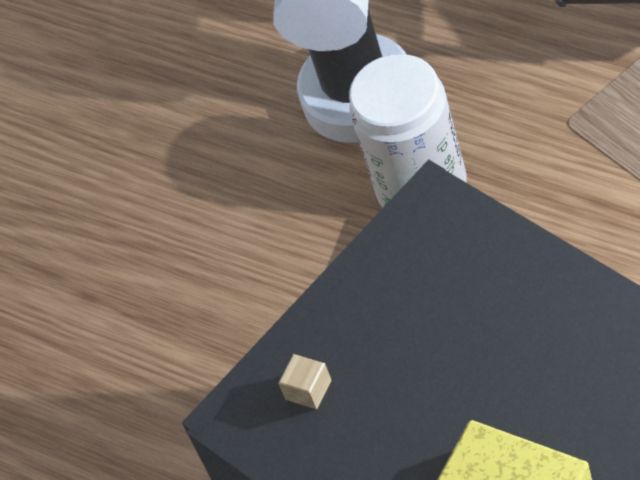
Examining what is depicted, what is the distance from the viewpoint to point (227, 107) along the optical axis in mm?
2169

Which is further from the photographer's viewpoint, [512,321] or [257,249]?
[257,249]

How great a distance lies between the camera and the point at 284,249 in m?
2.062

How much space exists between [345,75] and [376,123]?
0.460 ft

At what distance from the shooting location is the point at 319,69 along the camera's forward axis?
2072 millimetres

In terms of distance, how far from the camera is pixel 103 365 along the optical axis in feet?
6.667

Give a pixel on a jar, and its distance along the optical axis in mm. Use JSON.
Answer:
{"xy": [402, 122], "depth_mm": 1929}

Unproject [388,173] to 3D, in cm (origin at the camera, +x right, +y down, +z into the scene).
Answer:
(6.0, -5.8, 198.8)

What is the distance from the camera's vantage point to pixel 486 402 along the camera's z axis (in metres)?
1.565

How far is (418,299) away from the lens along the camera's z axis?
1623 millimetres

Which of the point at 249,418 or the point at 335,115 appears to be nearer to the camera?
the point at 249,418

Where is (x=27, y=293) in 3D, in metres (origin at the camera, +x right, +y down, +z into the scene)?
(-0.269, 0.049, 2.094)

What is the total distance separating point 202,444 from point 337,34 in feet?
1.714

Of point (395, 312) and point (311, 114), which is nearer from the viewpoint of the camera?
point (395, 312)

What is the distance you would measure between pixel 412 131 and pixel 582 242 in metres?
0.189

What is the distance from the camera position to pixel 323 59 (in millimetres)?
2050

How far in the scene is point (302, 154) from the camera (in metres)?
2.119

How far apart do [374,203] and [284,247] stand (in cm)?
9.1
